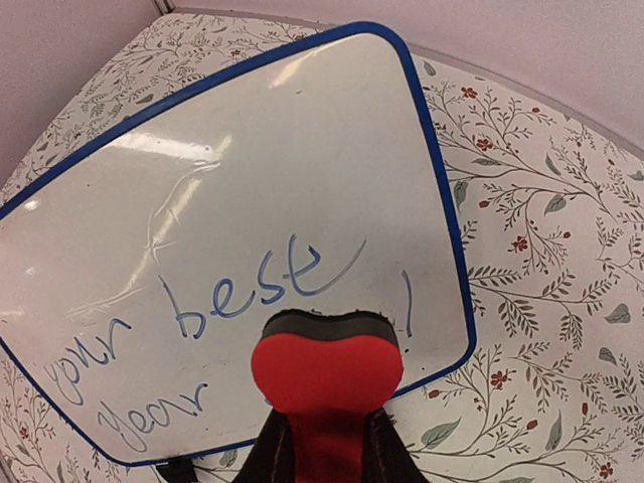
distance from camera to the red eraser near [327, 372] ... 3.2 in
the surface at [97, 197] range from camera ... 5.4 in
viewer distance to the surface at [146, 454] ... 8.0 in
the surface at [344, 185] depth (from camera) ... 6.0 in
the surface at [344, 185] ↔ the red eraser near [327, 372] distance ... 3.6 in
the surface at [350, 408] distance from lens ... 3.2 in
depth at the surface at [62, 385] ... 6.8 in
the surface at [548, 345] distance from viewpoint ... 8.7 in
